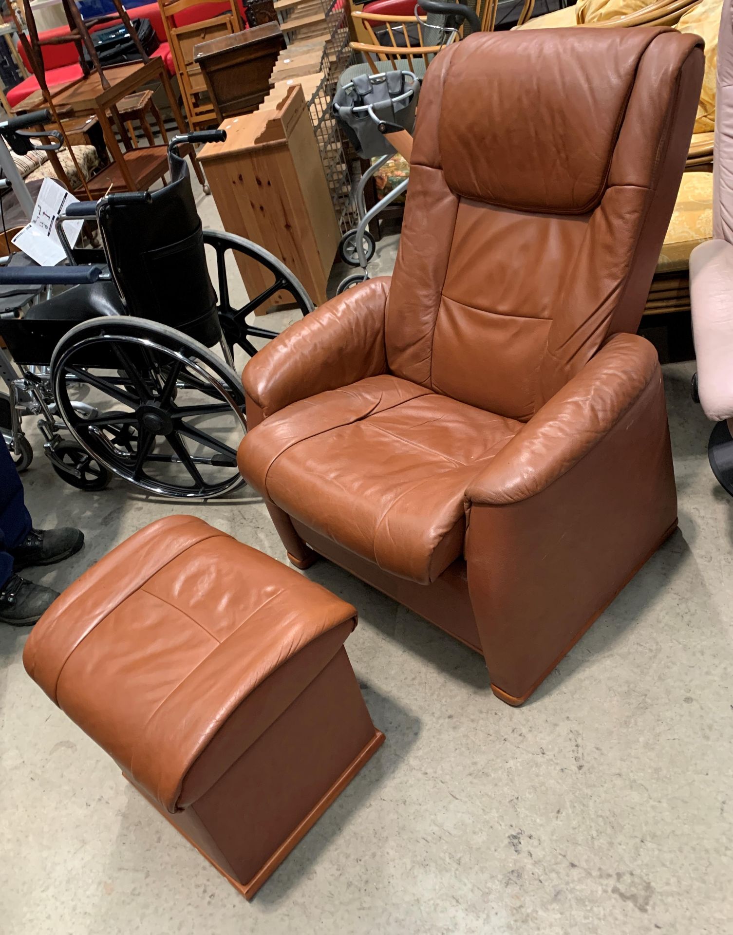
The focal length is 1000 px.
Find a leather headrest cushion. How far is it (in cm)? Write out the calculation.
Position in the image: (537, 115)
Edges: (448, 184), (661, 27)
Apparent size = sqrt((661 - 448)^2 + (184 - 27)^2) = 265 px
Physical size: about 50.6 cm
Distance from the camera = focal length * physical size / apparent size = 1000 * 50.6 / 265 = 190.9 cm
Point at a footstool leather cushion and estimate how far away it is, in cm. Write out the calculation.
Position in the image: (192, 662)
Edges: (34, 628), (360, 696)
Apparent size = sqrt((360 - 34)^2 + (696 - 628)^2) = 333 px
Physical size: about 57.9 cm
Distance from the camera = focal length * physical size / apparent size = 1000 * 57.9 / 333 = 173.9 cm
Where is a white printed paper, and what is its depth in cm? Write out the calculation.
Position in the image: (46, 225)
Edges: (38, 263), (58, 183)
Apparent size = sqrt((58 - 38)^2 + (263 - 183)^2) = 82 px
Physical size: about 20.5 cm
Distance from the camera = focal length * physical size / apparent size = 1000 * 20.5 / 82 = 250.0 cm
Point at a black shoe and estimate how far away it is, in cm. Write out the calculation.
Position in the image: (46, 547)
Edges: (13, 557), (83, 535)
Apparent size = sqrt((83 - 13)^2 + (557 - 535)^2) = 73 px
Physical size: about 18.2 cm
Distance from the camera = focal length * physical size / apparent size = 1000 * 18.2 / 73 = 249.3 cm
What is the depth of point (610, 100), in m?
1.817
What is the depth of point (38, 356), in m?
2.463
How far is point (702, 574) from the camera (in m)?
2.088
